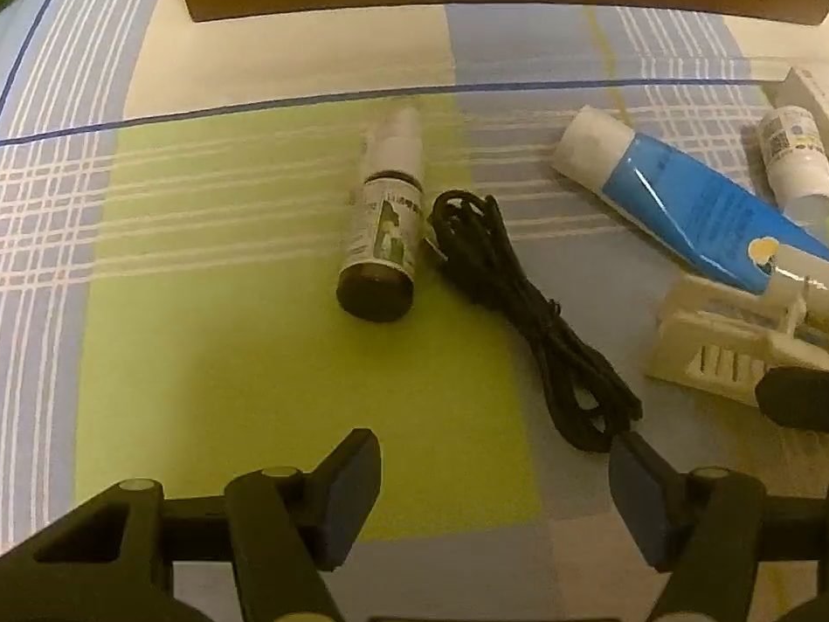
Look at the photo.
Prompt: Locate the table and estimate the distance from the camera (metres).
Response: (234,221), 0.224 meters

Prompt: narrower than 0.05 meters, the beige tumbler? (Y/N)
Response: I don't see a beige tumbler.

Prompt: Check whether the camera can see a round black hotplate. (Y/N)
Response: N

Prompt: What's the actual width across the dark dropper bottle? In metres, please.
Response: 0.024 meters

